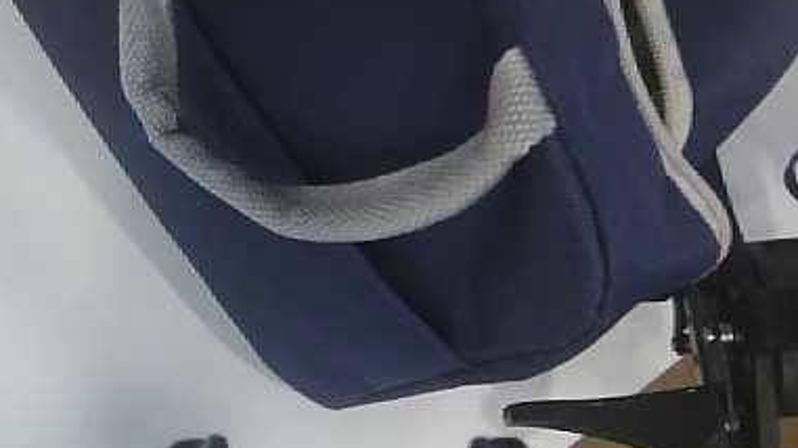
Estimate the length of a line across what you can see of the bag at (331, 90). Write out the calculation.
Physical size ≈ 23.4 cm
Endpoints: (70, 90), (767, 90)
Apparent size = 767 − 70 = 697 px
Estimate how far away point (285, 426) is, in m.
0.410
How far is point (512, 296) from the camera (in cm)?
26.8
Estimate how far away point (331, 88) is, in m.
0.280
